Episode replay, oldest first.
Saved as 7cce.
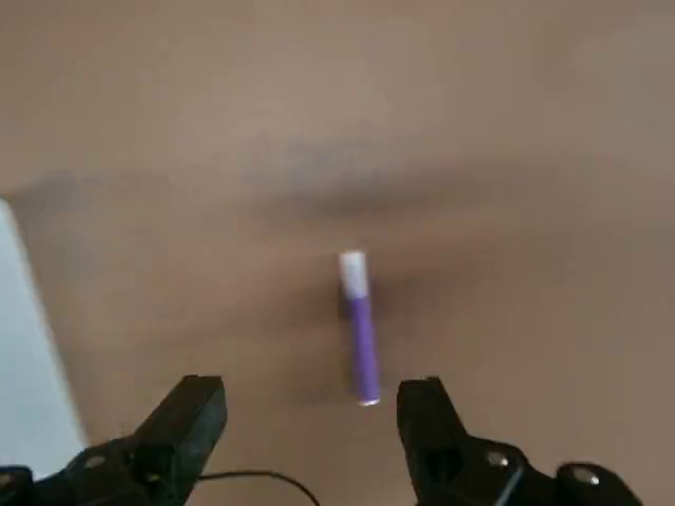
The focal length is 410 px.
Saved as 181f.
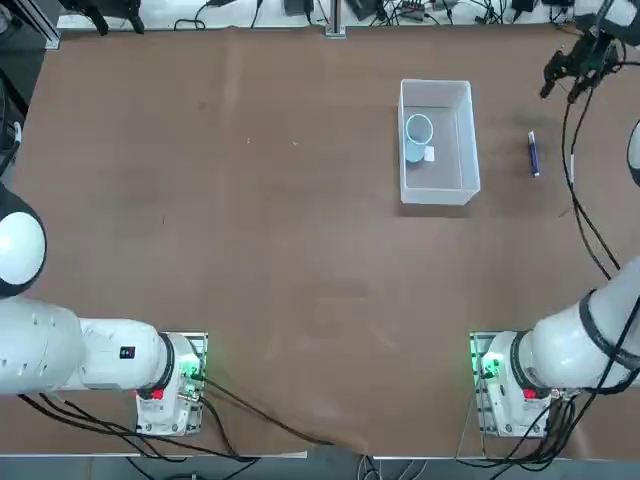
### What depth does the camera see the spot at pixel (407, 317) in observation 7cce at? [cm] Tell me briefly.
I'd say 33.0 centimeters.

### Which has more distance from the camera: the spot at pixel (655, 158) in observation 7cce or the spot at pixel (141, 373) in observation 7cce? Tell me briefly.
The spot at pixel (141, 373) in observation 7cce is further away.

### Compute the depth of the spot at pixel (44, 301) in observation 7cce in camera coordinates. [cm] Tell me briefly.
I'd estimate 33.1 centimeters.

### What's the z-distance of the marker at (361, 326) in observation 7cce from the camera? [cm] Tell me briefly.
32.6 centimeters.

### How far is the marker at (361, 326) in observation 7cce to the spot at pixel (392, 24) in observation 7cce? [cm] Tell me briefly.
22.1 centimeters

